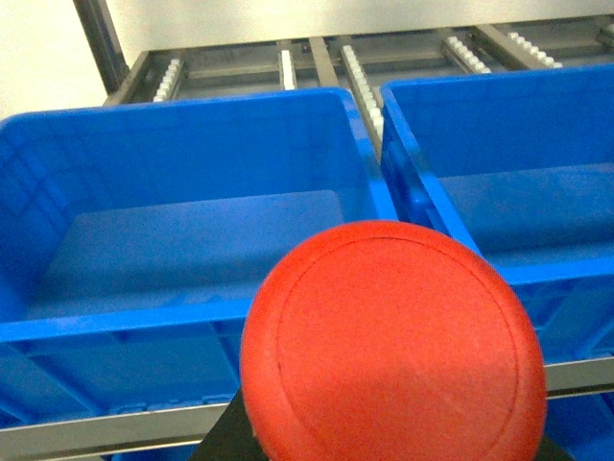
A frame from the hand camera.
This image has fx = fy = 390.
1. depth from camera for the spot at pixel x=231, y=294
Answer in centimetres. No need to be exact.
Somewhere near 47 centimeters.
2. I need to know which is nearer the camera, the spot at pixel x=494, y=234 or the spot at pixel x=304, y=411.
Pretty sure it's the spot at pixel x=304, y=411.
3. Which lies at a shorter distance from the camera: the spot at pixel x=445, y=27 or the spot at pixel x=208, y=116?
Looks like the spot at pixel x=208, y=116.
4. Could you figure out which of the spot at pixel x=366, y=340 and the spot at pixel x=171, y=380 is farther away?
My answer is the spot at pixel x=171, y=380.
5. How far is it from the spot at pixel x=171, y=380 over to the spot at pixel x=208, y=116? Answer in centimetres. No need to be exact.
They're about 31 centimeters apart.
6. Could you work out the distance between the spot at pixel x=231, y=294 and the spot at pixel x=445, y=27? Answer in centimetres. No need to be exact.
Somewhere around 96 centimeters.
